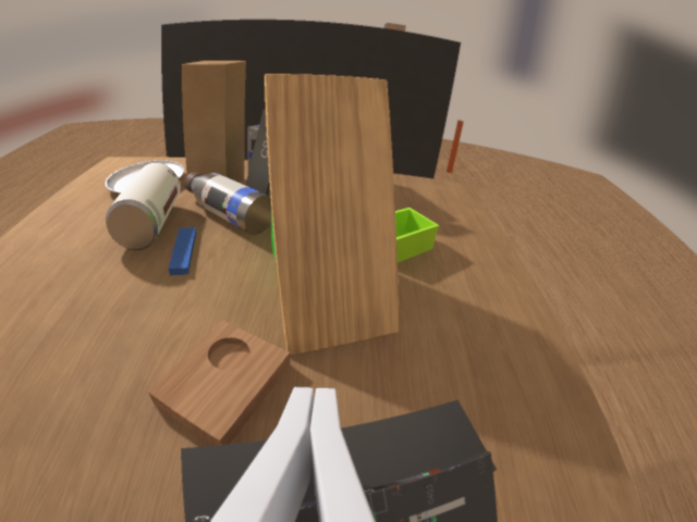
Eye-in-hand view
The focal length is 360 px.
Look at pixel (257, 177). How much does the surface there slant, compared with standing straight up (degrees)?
15

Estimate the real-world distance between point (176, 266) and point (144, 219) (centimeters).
6.9

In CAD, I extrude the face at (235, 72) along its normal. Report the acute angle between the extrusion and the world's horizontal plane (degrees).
0

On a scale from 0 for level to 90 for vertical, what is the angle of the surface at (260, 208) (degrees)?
90

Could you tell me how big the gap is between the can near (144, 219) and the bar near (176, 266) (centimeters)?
2.1

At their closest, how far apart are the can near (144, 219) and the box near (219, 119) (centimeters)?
5.9

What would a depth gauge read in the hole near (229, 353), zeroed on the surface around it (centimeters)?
0.7

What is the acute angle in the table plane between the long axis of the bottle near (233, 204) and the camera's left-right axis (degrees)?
36

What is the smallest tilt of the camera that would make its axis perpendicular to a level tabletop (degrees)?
56

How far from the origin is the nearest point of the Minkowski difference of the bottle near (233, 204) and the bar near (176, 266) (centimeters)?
3.4

